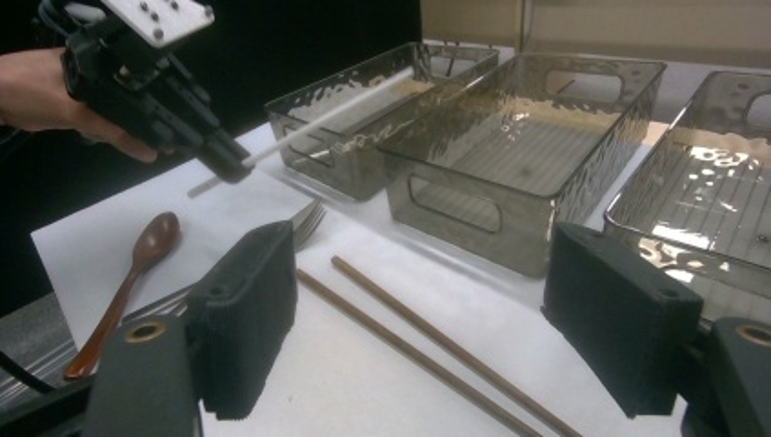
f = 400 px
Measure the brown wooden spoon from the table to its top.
0.018 metres
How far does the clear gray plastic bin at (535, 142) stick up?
0.077 metres
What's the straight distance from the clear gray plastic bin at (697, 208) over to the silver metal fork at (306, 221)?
0.340 metres
